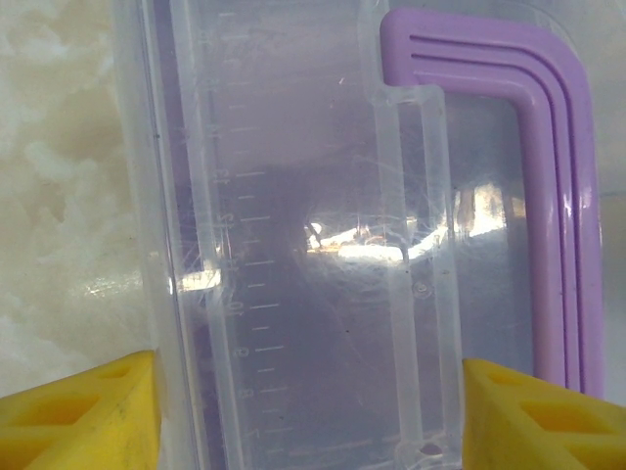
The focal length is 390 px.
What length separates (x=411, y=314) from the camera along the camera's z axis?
235 mm

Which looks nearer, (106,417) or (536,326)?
(106,417)

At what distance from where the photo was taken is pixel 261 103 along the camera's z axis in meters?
0.21

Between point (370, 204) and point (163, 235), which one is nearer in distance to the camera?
point (163, 235)

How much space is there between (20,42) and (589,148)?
12.72 inches

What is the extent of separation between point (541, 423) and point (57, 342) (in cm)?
21.6

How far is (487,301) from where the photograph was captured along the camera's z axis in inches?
9.68

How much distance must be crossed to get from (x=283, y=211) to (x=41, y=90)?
0.14 metres

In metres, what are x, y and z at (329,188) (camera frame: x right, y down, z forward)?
(0.013, -0.029, 0.223)

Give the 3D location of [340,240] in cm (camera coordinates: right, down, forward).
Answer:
(2.0, 0.1, 22.6)

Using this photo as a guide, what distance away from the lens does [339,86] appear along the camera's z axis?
0.719 feet

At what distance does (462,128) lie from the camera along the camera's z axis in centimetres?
23.4

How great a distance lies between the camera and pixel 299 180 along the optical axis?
0.22 metres

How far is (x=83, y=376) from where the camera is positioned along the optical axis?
78 mm

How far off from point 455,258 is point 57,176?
0.23 metres

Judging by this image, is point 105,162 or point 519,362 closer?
point 105,162

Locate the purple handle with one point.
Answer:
[558, 196]

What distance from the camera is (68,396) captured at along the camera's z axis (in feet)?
0.23
